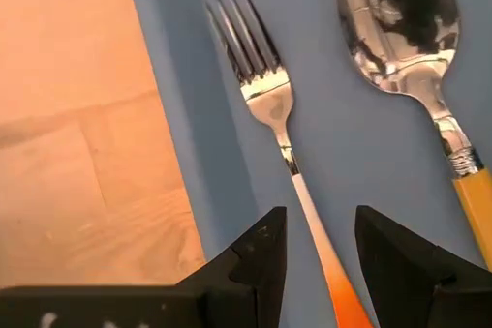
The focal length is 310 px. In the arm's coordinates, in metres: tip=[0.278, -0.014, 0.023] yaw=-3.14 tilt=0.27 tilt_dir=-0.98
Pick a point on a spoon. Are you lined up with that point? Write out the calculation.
Spoon: pixel (399, 24)
Spot straight below the gripper: (322, 203)
Error right in the picture ≈ 0.030 m
Error up in the picture ≈ 0.074 m
Picture right, in the arm's axes = (cos(yaw), sin(yaw)) = (cos(-3.14), sin(-3.14)) = (-1.000, -0.002)
Picture up, in the arm's axes = (-sin(yaw), cos(yaw)) = (0.002, -1.000)
Move = error right · picture right + error up · picture up = 0.030 · (-1.000, -0.002) + 0.074 · (0.002, -1.000) = (-0.030, -0.074) m
Target = tip + move = (0.278, -0.014) + (-0.030, -0.074) = (0.248, -0.088) m
Length of the move = √((-0.030)² + (-0.074)²) = 0.080 m
Lined up (within 0.02 m)? 0.080 ≥ 0.02, so no
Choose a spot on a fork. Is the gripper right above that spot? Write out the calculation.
Fork: pixel (260, 70)
Spot straight below the gripper: (322, 203)
Error right in the picture ≈ -0.028 m
Error up in the picture ≈ 0.058 m
Picture right, in the arm's axes = (cos(yaw), sin(yaw)) = (cos(-3.14), sin(-3.14)) = (-1.000, -0.002)
Picture up, in the arm's axes = (-sin(yaw), cos(yaw)) = (0.002, -1.000)
Move = error right · picture right + error up · picture up = -0.028 · (-1.000, -0.002) + 0.058 · (0.002, -1.000) = (0.028, -0.058) m
Target = tip + move = (0.278, -0.014) + (0.028, -0.058) = (0.306, -0.072) m
Length of the move = √(0.028² + (-0.058)²) = 0.064 m
Lined up (within 0.02 m)? 0.064 ≥ 0.02, so no
